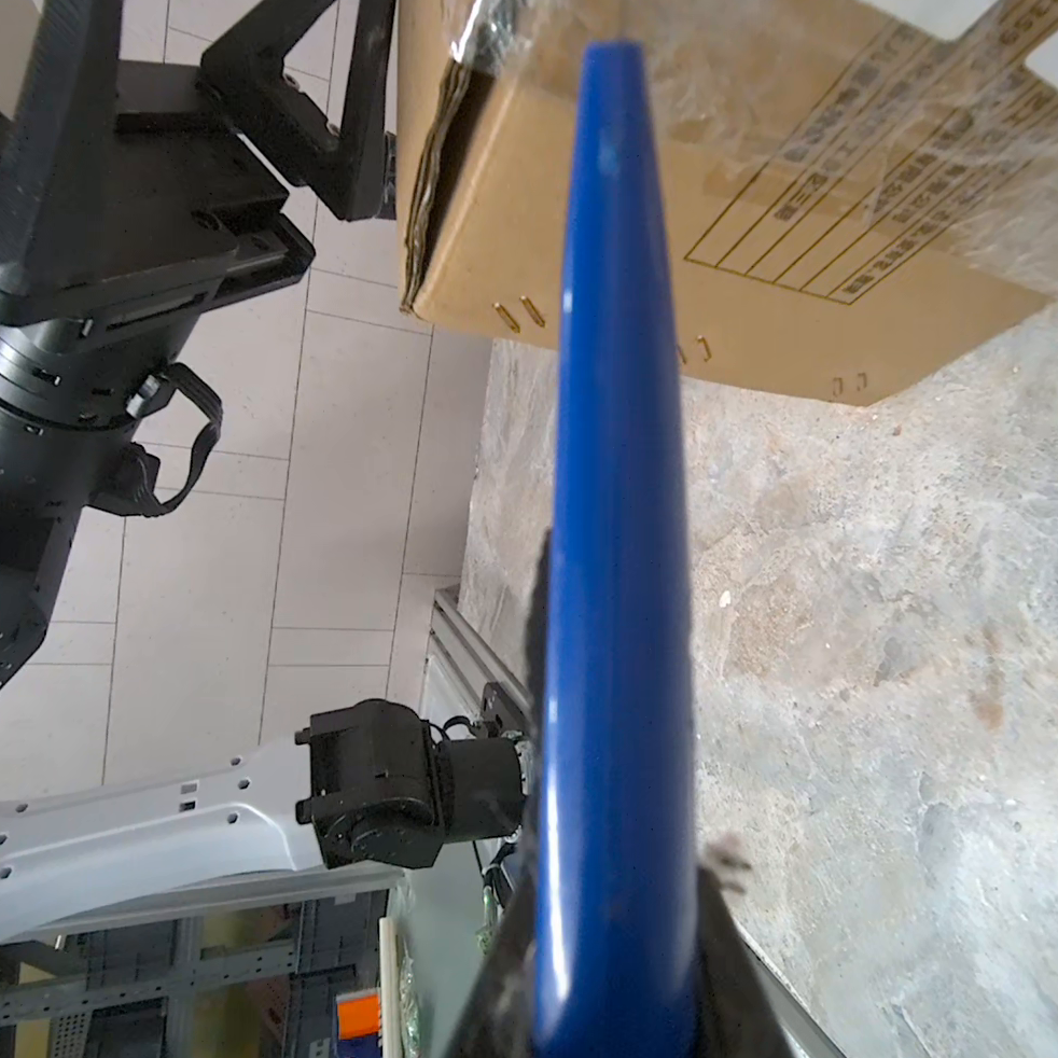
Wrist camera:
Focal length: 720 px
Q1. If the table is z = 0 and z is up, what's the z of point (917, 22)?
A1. It's 4.8 in up.

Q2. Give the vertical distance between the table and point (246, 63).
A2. It's 8.8 in up.

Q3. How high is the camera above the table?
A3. It's 8.6 in up.

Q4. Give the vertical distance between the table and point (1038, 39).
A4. Its height is 3.9 in.

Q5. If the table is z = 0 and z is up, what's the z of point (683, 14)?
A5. Its height is 6.2 in.

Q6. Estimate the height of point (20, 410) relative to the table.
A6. Its height is 10.9 in.

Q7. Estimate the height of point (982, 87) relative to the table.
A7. It's 3.9 in up.

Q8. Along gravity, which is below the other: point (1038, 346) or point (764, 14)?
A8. Point (1038, 346) is lower.

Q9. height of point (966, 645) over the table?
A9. Its height is 0.0 in.

